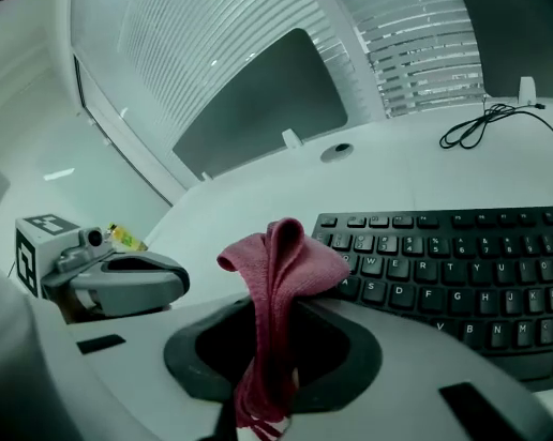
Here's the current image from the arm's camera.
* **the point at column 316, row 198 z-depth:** 237mm.
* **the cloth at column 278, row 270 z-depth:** 100mm.
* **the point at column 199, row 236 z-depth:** 383mm.
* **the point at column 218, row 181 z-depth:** 665mm.
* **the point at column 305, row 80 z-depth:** 277mm.
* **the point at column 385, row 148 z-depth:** 224mm.
